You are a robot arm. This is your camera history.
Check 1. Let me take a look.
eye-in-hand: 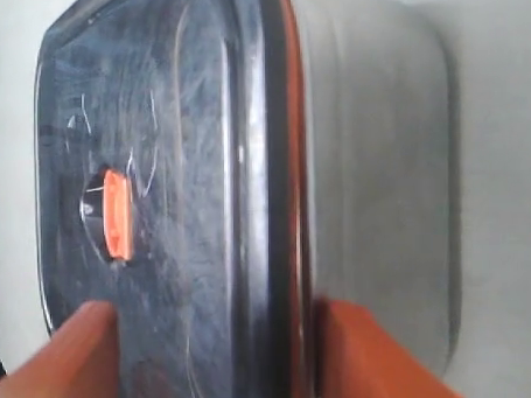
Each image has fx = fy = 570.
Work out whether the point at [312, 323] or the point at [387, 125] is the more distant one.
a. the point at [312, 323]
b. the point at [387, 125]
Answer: b
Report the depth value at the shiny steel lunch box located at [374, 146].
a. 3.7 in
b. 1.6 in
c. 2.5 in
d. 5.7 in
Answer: d
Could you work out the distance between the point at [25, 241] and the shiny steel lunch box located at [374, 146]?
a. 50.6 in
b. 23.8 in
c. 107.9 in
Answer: b
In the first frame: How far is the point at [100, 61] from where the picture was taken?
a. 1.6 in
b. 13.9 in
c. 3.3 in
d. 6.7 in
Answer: d
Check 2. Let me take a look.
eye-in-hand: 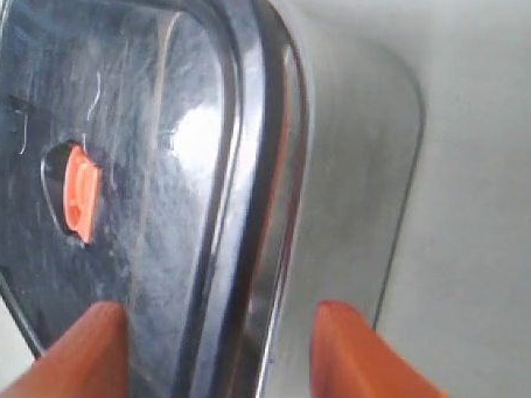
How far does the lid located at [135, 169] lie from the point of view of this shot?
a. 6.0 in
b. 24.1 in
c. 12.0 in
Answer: a
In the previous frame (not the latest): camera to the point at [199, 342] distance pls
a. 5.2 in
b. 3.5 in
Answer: a
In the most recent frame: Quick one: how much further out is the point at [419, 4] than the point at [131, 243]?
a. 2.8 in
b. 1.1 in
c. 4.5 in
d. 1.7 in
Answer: b
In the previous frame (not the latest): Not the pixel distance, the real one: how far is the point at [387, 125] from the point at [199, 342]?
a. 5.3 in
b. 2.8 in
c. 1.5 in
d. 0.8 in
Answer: b
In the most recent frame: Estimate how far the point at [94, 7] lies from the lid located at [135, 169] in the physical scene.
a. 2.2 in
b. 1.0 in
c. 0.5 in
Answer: a
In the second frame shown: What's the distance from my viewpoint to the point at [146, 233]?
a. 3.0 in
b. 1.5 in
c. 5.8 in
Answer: c
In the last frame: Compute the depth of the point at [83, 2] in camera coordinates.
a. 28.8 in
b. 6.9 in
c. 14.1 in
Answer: b
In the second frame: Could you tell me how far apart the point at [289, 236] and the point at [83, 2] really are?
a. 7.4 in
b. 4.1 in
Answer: b
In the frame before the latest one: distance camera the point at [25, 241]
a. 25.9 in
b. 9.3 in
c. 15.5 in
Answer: a
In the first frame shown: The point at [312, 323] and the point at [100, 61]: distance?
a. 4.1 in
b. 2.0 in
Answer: a
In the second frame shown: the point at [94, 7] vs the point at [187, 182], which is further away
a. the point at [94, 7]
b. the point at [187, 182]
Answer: a
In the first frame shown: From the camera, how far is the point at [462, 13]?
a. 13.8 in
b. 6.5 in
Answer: b
